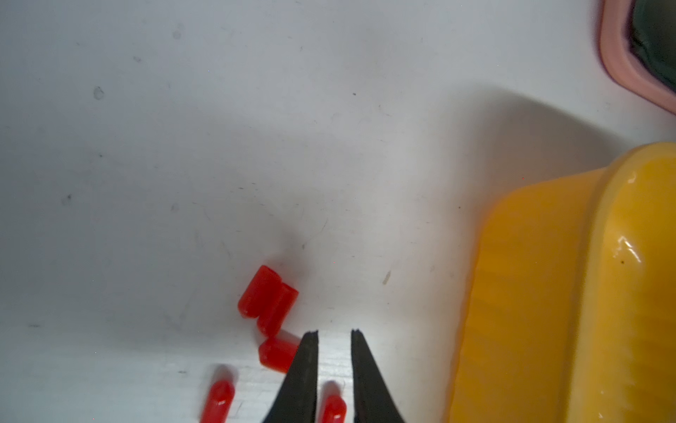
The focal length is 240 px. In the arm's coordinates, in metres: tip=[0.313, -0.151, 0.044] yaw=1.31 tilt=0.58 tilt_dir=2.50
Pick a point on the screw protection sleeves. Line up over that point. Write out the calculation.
Screw protection sleeves: pixel (334, 409)
Where the gripper would land: (320, 312)
Offset right in the image ≈ 0.005 m
Offset up in the image ≈ -0.043 m
Image right, in the arm's axes = (cos(yaw), sin(yaw)) = (cos(1.31), sin(1.31)) = (0.258, 0.966)
Image up, in the arm's axes = (-sin(yaw), cos(yaw)) = (-0.966, 0.258)
Move = offset right × image right + offset up × image up = 0.005 × (0.258, 0.966) + (-0.043) × (-0.966, 0.258) = (0.043, -0.006) m
New position = tip + move = (0.313, -0.151) + (0.043, -0.006) = (0.356, -0.157) m
Length of the move = √(0.043² + (-0.006)²) = 0.043 m
Lined up to begin with (within 0.02 m)? 0.043 ≥ 0.02, so no
